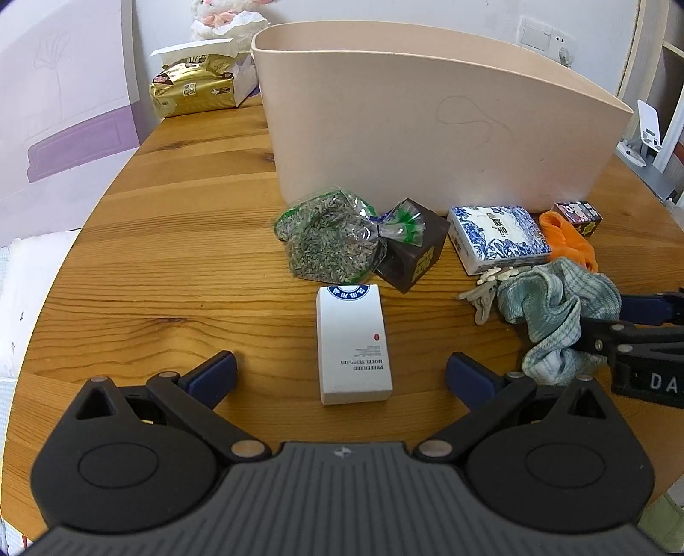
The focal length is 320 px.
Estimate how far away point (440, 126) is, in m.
0.146
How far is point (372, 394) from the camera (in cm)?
13.2
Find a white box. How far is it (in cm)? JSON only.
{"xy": [353, 342], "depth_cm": 14.3}
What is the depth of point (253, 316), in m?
0.168
